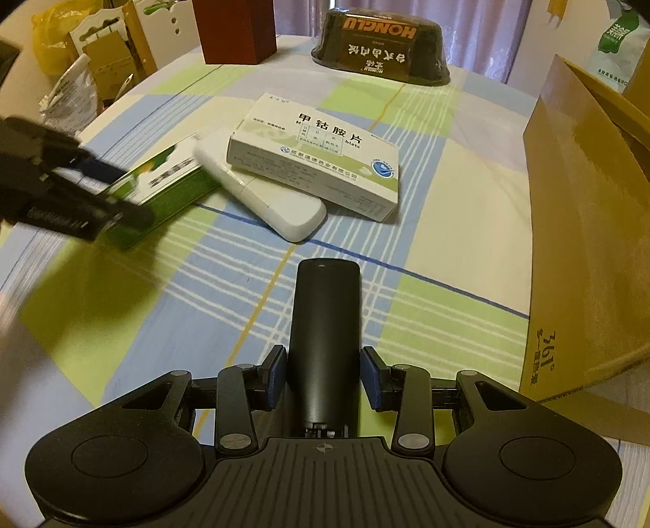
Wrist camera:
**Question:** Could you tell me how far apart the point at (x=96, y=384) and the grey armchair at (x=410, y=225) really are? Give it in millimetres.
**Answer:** can't see any grey armchair

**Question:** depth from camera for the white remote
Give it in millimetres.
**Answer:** 198mm

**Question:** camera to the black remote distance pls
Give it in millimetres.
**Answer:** 142mm

